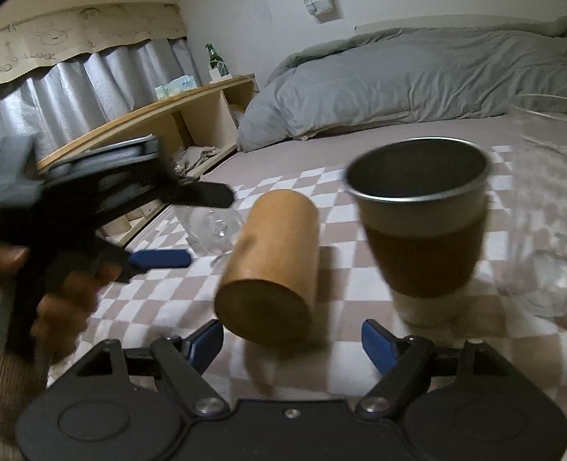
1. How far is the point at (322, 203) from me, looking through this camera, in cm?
Approx. 37.3 cm.
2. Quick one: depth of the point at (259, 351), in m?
Approx. 0.204 m.
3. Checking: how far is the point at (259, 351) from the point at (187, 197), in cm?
Approx. 12.6 cm.
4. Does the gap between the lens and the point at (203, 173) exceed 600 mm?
Yes.
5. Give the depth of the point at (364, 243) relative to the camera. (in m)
Approx. 0.270 m.
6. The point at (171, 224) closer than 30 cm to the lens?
No.
